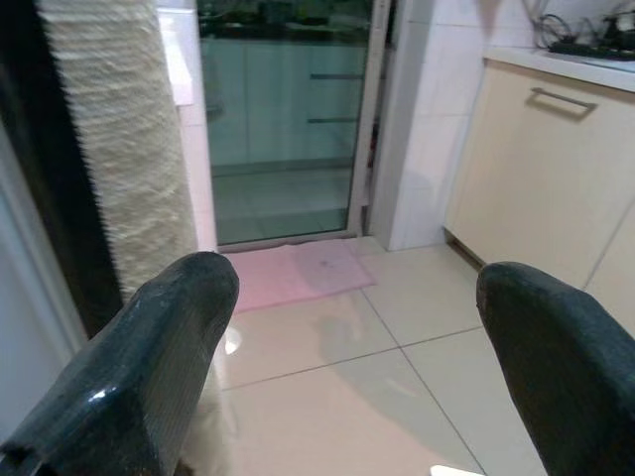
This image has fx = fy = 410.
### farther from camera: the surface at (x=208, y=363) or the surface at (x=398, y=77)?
It would be the surface at (x=398, y=77).

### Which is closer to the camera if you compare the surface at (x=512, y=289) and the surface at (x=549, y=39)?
That would be the surface at (x=512, y=289).

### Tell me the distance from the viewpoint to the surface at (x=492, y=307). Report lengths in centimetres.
It's roughly 9.4 centimeters from the lens.

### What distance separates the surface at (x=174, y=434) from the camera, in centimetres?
Maybe 7.0 centimeters.

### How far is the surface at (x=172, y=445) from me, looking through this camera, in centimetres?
Roughly 7.0 centimeters.

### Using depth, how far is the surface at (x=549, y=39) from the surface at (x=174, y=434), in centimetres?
It's about 141.8 centimeters.

